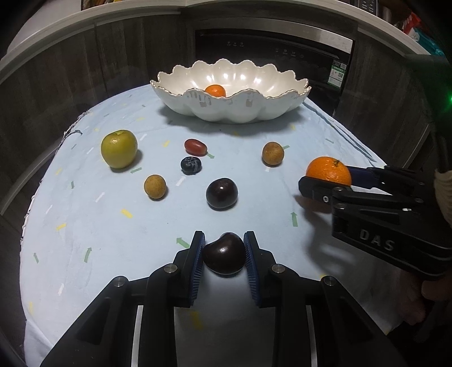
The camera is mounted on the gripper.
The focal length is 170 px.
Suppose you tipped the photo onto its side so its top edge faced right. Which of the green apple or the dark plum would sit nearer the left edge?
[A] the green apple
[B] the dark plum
B
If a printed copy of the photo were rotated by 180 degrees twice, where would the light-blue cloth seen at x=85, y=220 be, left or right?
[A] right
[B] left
B
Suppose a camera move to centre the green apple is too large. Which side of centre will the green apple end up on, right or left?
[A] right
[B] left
A
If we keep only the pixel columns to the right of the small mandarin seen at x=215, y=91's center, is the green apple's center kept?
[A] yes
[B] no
B
